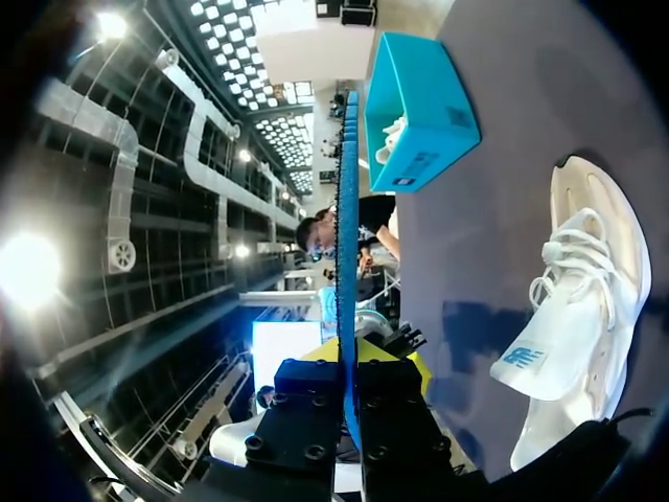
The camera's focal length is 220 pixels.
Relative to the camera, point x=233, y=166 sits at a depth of 6.85 m.
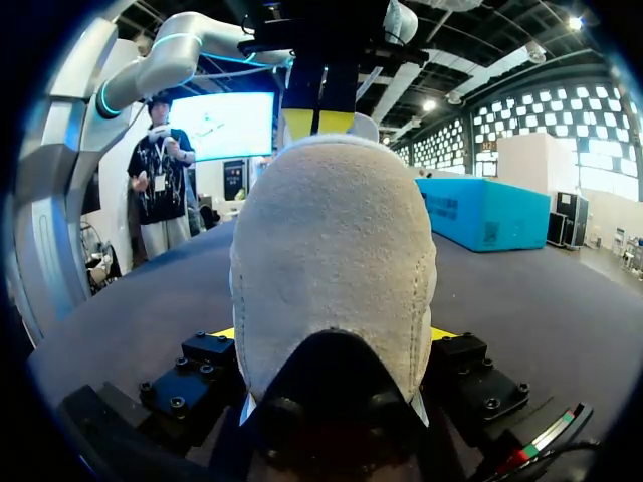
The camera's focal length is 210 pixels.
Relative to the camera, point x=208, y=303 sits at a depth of 0.19 m.
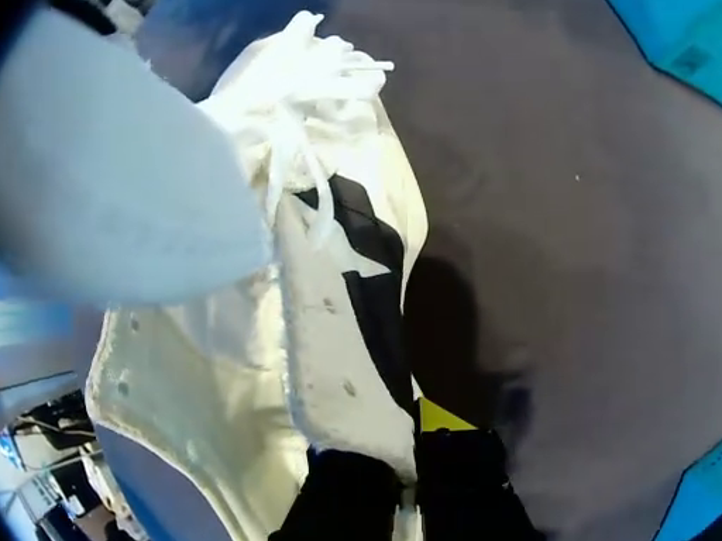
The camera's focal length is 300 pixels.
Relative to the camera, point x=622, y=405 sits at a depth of 0.12 m.
